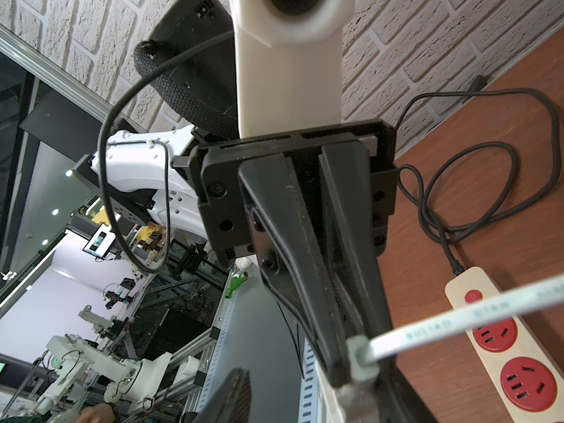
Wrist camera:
If the wrist camera were rolled a half turn about its viewing axis before the shot, which side of the cream strip at <493, 369> would the white plug at <350, 404> appear on, right or left?
Right
Which side of the cream strip at <493, 369>, right or left from the camera's view, can a gripper come in from sideways with no risk of bumping the white plug at <350, 404>?
Right
If depth keying removed only the more distant of the cream strip at <493, 369> and the white plug at <350, 404>, would the white plug at <350, 404> stay in the picture?
Yes
If a depth map placed the white plug at <350, 404> at the distance where the cream strip at <493, 369> really is, would the mapped distance for the white plug at <350, 404> be too low or too high?
Too high
